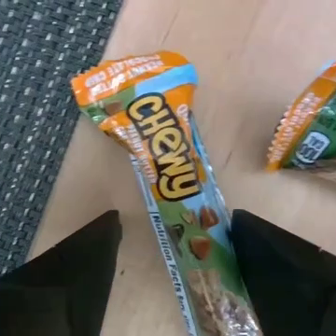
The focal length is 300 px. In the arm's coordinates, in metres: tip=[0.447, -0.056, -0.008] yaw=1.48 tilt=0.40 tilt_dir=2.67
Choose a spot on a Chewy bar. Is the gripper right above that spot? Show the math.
Chewy bar: at (159, 168)
Where the gripper would land: (165, 223)
Error right in the image ≈ -0.008 m
Error up in the image ≈ 0.019 m
Image right, in the arm's axes = (cos(yaw), sin(yaw)) = (cos(1.48), sin(1.48)) = (0.091, 0.996)
Image up, in the arm's axes = (-sin(yaw), cos(yaw)) = (-0.996, 0.091)
Move = error right * image right + error up * image up = -0.008 * (0.091, 0.996) + 0.019 * (-0.996, 0.091) = (-0.020, -0.006) m
Target = tip + move = (0.447, -0.056) + (-0.020, -0.006) = (0.427, -0.062) m
Length of the move = sqrt((-0.020)^2 + (-0.006)^2) = 0.021 m
Lined up (within 0.02 m)? 0.021 >= 0.02, so no
